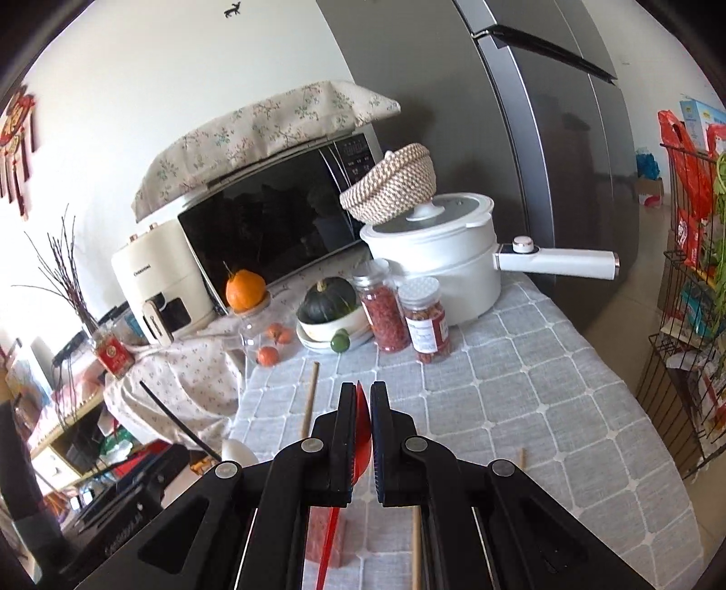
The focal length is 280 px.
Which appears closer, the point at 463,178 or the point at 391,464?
the point at 391,464

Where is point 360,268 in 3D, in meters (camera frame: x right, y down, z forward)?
(-0.006, -0.077, 0.420)

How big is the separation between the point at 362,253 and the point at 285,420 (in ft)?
1.435

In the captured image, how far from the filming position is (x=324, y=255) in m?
0.626

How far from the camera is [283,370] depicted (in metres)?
0.520

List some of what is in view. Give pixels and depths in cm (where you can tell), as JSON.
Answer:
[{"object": "red spoon", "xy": [362, 436]}, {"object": "white pot", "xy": [436, 268], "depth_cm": 38.7}]

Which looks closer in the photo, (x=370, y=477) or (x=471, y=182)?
(x=370, y=477)

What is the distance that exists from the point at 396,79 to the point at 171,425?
3.646ft

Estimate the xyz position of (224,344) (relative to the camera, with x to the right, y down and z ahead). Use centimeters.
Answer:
(-32.8, 5.9, 59.3)

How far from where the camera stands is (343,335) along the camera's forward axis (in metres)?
0.436

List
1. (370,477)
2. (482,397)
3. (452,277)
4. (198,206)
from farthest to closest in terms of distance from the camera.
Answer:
(198,206) → (452,277) → (482,397) → (370,477)

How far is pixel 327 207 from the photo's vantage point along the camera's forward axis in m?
0.582

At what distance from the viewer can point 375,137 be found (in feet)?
2.599

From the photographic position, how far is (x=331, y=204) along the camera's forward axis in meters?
0.582

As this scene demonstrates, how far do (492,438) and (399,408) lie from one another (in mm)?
133

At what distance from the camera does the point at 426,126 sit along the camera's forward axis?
1.884ft

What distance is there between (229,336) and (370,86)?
0.830 m

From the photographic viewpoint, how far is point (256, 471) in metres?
0.072
